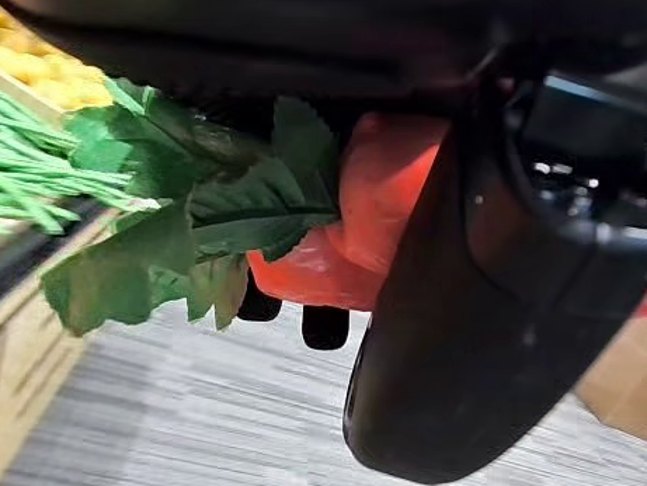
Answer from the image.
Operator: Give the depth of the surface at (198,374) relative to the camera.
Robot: approx. 124.8 centimetres
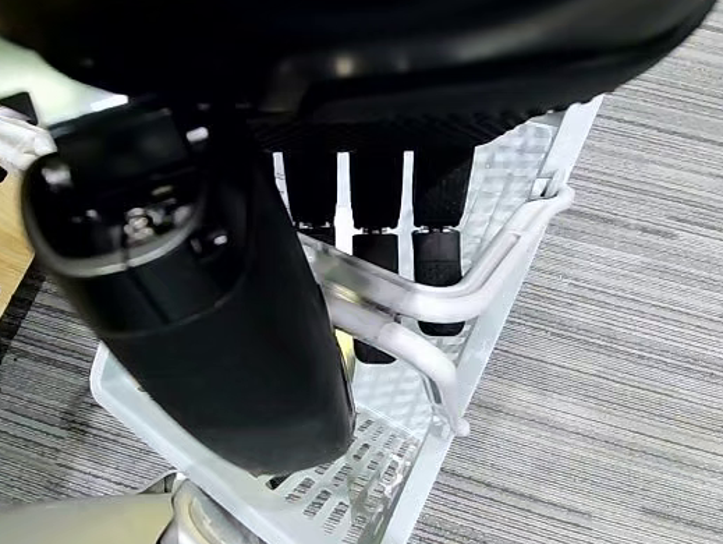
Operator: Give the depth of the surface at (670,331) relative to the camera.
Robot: approx. 65.4 centimetres
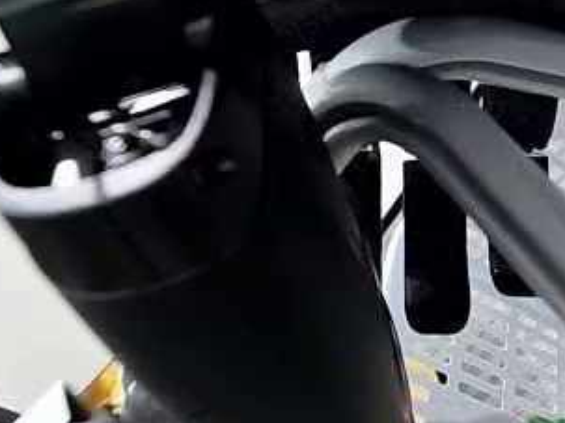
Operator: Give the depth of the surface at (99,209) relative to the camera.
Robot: approx. 6.0 centimetres
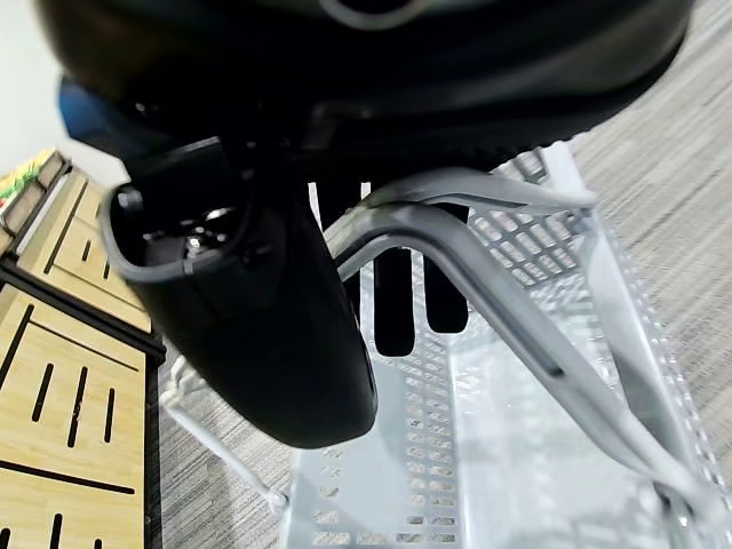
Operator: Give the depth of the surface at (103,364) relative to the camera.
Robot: approx. 111.4 centimetres
